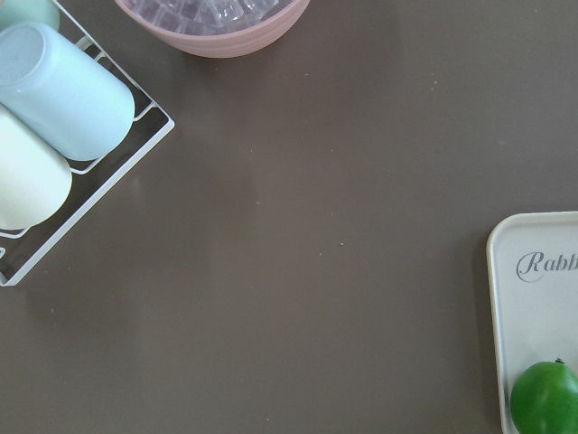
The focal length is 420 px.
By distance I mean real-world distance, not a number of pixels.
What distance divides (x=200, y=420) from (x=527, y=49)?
18.68 inches

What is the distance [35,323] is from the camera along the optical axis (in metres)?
0.401

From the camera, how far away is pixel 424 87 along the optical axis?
413 mm

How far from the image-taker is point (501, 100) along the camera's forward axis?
0.408 m

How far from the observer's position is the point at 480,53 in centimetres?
41.5

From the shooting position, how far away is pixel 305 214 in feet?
1.322

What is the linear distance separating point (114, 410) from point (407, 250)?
311 mm

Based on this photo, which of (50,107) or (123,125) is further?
(123,125)

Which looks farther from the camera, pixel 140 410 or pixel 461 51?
pixel 461 51

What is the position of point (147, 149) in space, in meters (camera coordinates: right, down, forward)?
(-0.140, -0.069, 0.415)

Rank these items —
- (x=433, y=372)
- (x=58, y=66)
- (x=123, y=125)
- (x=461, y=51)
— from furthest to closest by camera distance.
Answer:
(x=461, y=51) > (x=433, y=372) > (x=123, y=125) > (x=58, y=66)

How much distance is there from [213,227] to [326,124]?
149 mm

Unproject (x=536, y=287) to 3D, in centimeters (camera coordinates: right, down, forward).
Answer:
(22.7, 6.3, 38.5)

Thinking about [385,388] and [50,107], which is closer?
[50,107]

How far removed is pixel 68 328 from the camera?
15.72 inches

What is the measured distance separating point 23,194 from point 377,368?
322mm

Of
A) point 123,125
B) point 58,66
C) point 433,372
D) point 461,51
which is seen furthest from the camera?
point 461,51

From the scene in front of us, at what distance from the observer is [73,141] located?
0.309 m

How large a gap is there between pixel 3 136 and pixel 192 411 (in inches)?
10.81

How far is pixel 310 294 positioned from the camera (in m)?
0.393

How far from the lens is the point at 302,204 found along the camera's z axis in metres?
0.404

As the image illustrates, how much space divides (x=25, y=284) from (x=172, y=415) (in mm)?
190

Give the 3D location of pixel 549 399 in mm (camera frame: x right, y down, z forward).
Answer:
(207, 143, 332)
